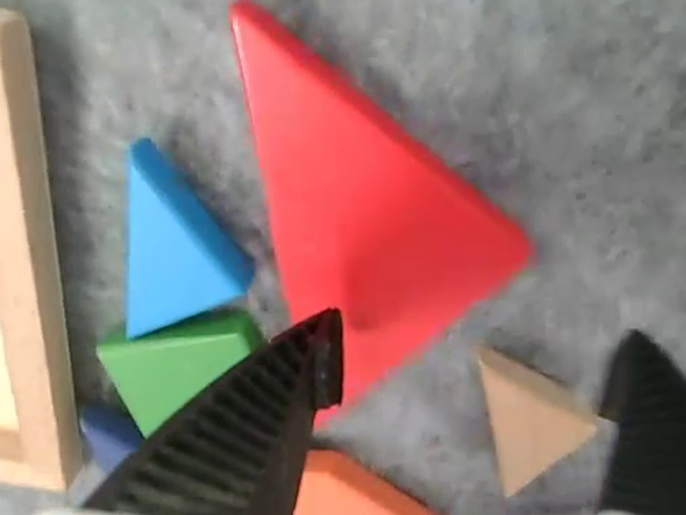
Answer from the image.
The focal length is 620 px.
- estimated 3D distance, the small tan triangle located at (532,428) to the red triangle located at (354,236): 2.5 inches
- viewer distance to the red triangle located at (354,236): 4.6 inches
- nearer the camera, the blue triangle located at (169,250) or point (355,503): the blue triangle located at (169,250)
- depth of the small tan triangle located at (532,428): 5.5 inches
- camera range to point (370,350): 5.3 inches
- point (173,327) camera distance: 5.5 inches
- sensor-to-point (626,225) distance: 4.6 inches
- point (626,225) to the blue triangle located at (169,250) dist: 3.5 inches
